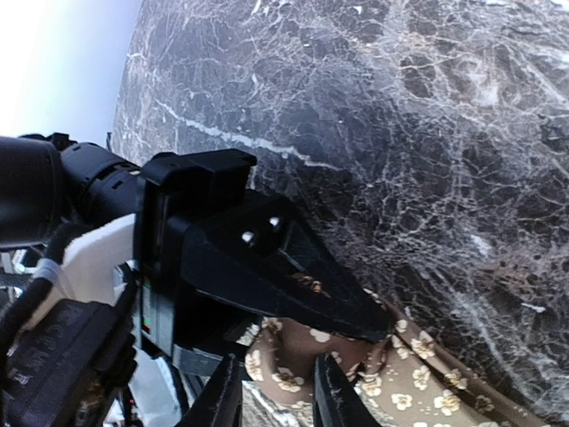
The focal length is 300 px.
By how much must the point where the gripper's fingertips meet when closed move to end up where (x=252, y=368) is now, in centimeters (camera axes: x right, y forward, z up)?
(-1.0, 1.2, -0.7)

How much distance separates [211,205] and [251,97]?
0.330 feet

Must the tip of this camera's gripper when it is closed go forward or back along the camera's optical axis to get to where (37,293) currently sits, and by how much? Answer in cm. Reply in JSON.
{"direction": "back", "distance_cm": 2.7}

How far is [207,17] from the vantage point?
227 mm

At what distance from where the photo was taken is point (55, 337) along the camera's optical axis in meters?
0.061

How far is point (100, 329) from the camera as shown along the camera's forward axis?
69 mm

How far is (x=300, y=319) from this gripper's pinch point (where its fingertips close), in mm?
19

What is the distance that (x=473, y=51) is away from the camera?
0.270 ft

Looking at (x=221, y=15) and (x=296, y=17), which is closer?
(x=296, y=17)

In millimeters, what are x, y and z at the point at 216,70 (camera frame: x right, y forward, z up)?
(-46, 215, 111)

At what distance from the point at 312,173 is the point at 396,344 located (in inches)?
3.46

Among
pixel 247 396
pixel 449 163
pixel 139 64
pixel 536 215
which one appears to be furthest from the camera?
pixel 139 64

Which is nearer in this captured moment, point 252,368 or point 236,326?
point 252,368

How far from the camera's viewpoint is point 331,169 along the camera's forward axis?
0.138 meters

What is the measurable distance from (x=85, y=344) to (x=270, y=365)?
6.5cm

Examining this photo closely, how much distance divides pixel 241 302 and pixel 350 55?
0.115 m

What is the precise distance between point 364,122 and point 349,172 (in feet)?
0.075

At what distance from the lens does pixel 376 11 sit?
0.362 feet

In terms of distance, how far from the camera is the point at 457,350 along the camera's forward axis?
9.3 cm

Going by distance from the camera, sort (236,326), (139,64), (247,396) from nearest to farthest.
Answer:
(236,326) < (247,396) < (139,64)

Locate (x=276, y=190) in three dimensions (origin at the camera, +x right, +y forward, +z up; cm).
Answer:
(0.0, 16.8, 1.3)

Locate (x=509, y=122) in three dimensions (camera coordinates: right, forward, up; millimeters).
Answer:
(77, 77, 30)

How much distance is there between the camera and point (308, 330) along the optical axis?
0.338 ft

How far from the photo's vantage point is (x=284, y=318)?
105 millimetres

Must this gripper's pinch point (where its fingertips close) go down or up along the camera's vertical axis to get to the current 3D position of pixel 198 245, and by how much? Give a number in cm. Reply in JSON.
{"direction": "up", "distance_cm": 4.1}

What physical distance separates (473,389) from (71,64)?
71.3cm

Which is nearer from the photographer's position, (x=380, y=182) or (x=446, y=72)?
(x=446, y=72)
